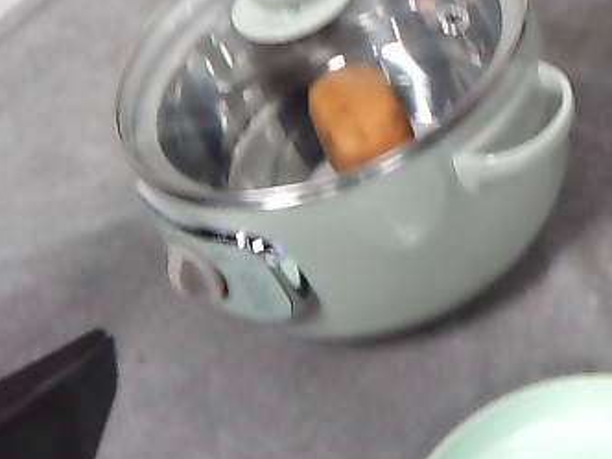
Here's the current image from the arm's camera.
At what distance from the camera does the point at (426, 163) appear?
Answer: 38.2 cm
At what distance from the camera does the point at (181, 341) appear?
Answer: 54.7 cm
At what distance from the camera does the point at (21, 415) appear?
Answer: 10.3 cm
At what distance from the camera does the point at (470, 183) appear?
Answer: 39.2 cm
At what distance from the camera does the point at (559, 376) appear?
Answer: 43.0 cm
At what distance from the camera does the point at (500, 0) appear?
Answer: 43.4 cm
